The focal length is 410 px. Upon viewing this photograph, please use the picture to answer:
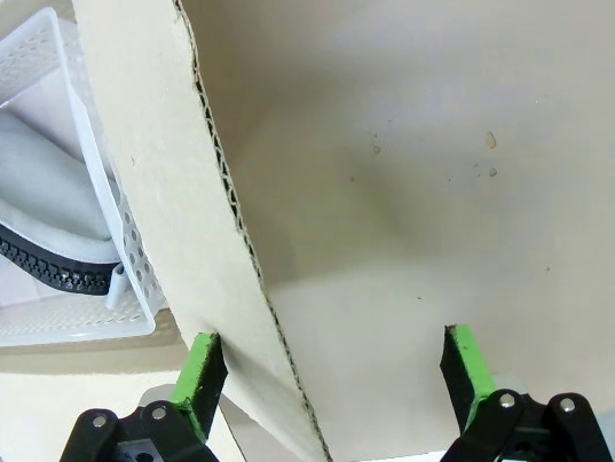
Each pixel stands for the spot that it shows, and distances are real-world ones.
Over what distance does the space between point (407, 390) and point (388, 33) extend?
0.905ft

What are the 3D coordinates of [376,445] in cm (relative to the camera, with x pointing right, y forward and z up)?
(6.4, 35.5, -20.3)

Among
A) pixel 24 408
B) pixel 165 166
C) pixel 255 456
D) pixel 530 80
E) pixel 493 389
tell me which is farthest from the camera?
pixel 255 456

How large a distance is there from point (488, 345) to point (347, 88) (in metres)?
0.223

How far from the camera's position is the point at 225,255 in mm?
118

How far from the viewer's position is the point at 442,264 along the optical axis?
11.27 inches

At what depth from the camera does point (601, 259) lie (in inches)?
10.46

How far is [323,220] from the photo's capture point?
0.946 ft

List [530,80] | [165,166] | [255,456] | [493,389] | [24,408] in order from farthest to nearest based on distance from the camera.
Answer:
[255,456] → [24,408] → [530,80] → [165,166] → [493,389]

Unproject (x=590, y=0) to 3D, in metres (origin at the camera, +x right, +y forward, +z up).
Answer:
(0.195, 0.207, 0.158)

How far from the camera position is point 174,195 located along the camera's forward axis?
124 mm

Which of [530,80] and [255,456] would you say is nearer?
[530,80]

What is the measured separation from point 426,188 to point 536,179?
80 millimetres

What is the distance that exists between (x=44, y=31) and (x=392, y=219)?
0.262 m

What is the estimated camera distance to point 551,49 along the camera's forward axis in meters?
0.225

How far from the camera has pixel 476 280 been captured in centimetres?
28.6

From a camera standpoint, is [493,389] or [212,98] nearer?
[493,389]

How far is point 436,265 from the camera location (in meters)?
0.287

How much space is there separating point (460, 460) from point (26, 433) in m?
0.398

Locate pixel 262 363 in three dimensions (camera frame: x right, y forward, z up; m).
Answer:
(-0.015, 0.138, -0.046)

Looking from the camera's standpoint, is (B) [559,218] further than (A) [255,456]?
No

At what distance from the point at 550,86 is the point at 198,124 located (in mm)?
241

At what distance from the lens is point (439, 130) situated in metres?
0.256
